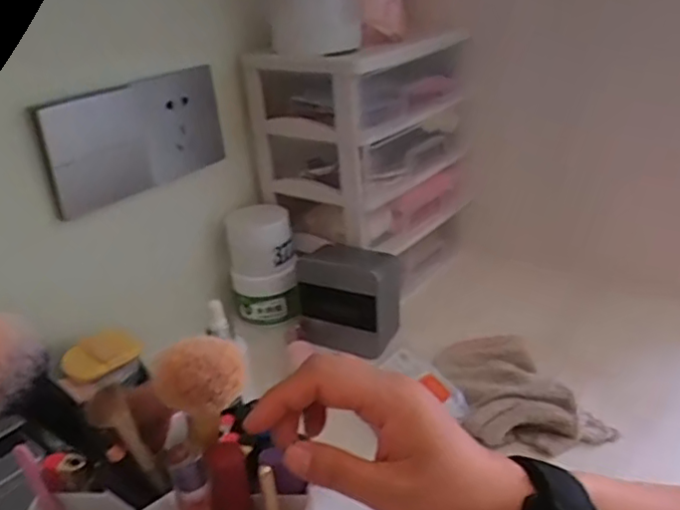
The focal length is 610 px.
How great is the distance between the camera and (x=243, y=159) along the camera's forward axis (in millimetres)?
603

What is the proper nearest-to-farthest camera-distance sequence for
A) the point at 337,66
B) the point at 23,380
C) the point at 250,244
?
1. the point at 23,380
2. the point at 337,66
3. the point at 250,244

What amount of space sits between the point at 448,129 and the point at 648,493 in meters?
0.425

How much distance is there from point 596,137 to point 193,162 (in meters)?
0.391

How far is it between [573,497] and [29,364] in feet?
0.810

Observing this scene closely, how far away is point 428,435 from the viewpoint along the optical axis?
282 mm

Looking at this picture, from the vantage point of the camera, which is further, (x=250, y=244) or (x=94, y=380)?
(x=250, y=244)

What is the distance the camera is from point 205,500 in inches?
11.37

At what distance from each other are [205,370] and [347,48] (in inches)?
16.14

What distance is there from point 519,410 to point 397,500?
0.199m

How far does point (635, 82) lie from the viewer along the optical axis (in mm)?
512

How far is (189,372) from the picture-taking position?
0.240 metres

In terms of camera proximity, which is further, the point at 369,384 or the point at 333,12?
the point at 333,12

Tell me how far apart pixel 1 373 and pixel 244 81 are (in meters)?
0.403

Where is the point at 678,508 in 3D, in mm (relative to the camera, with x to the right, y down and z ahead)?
(173, 130, 313)

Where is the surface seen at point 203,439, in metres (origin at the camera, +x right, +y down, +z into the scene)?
(-0.063, 0.085, 0.281)

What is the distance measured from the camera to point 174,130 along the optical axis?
0.536m

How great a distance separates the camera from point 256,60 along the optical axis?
1.833 feet

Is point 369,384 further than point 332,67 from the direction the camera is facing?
No

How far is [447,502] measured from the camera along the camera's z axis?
0.281 meters

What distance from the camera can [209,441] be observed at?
282 millimetres

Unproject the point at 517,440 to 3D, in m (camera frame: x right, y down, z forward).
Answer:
(0.130, 0.137, 0.450)

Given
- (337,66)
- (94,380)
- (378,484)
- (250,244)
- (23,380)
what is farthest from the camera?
(250,244)
